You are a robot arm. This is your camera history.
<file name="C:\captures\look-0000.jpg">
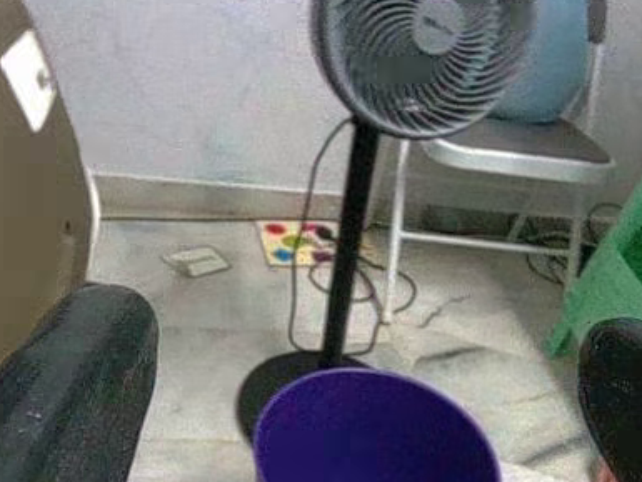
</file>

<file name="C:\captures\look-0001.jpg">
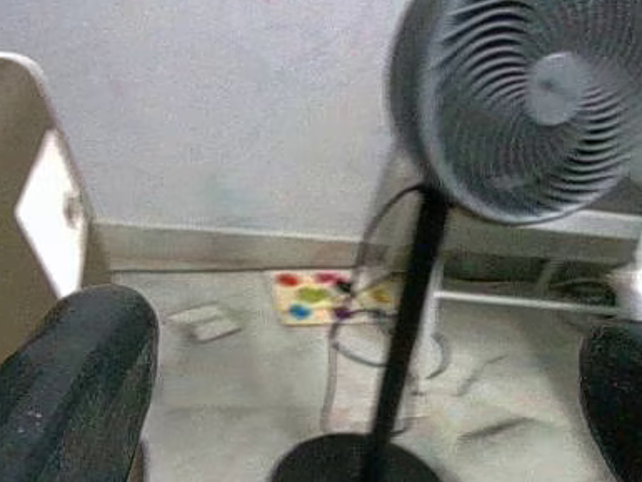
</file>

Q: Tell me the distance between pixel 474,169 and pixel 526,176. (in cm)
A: 5.5 cm
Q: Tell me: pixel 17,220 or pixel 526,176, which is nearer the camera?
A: Pixel 17,220
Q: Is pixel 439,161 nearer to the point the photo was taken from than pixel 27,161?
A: No
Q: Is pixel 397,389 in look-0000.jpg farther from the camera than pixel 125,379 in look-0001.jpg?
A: Yes
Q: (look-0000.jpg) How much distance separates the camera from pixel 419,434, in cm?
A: 83.7 cm
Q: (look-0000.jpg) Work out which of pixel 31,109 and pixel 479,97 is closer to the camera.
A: Pixel 31,109
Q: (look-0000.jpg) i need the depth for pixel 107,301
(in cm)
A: 8.8 cm
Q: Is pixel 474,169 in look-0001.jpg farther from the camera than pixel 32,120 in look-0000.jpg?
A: Yes
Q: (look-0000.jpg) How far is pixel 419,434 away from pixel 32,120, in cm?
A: 58.7 cm
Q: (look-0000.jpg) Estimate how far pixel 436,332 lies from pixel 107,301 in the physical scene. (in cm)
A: 135.2 cm
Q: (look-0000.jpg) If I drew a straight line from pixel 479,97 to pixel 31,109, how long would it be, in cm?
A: 51.1 cm
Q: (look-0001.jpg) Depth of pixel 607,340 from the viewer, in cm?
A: 9.7 cm
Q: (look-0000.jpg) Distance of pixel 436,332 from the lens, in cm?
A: 140.0 cm
